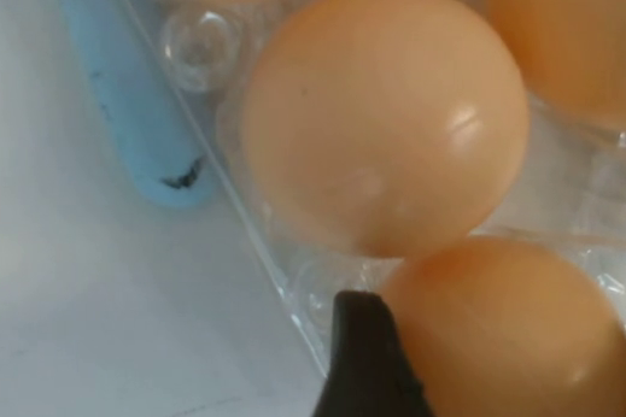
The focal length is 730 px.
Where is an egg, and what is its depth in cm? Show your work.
Position in the image: (385, 112)
Opposite edges: (241, 120), (527, 120)
Size in pixels = 527 - 241 = 286 px
True size ~ 4.3 cm
Distance = focal length * true size / size in pixels = 730 * 4.3 / 286 = 11.0 cm
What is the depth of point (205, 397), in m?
0.18
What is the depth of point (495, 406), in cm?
10.8
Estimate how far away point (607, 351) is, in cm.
11.2
